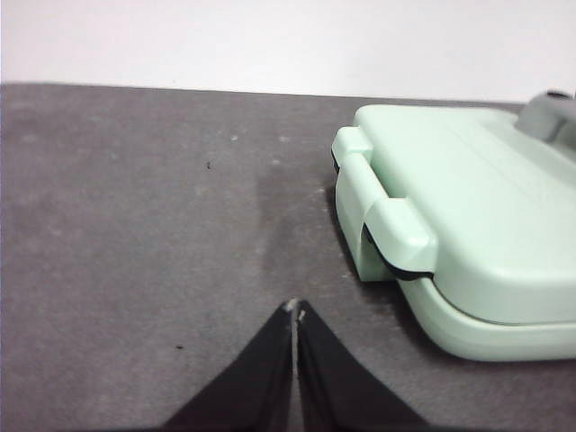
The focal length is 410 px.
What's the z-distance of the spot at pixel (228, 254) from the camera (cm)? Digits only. 32.5
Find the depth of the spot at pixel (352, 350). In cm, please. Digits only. 25.6
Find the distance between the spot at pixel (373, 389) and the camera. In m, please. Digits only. 0.075
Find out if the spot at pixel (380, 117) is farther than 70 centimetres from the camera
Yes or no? no
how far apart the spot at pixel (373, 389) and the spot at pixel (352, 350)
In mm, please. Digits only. 190
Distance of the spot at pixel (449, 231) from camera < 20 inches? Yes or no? yes
